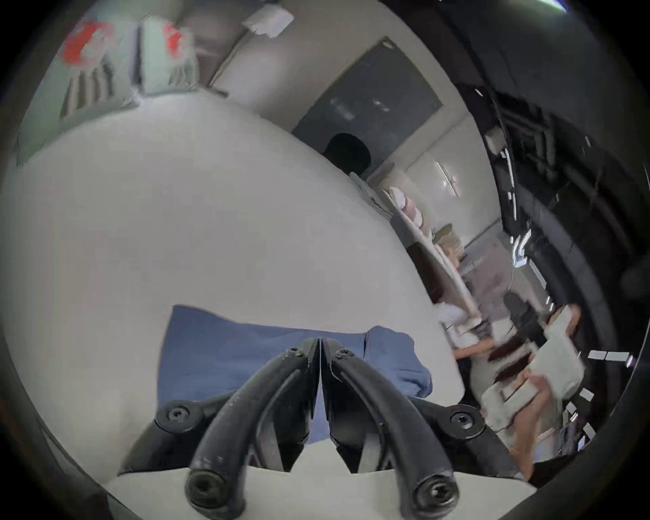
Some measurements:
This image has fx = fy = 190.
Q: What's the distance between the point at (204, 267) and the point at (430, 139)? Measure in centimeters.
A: Approximately 364.6 cm.
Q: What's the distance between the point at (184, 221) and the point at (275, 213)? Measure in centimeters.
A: Approximately 19.8 cm.
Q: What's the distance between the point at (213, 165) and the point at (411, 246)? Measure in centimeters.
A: Approximately 212.6 cm.
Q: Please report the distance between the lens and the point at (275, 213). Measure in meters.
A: The camera is 0.392 m from the point at (275, 213).
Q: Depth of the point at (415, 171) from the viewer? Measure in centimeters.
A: Estimated at 298.9 cm.
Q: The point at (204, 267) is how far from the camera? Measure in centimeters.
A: I'd say 21.2 cm.
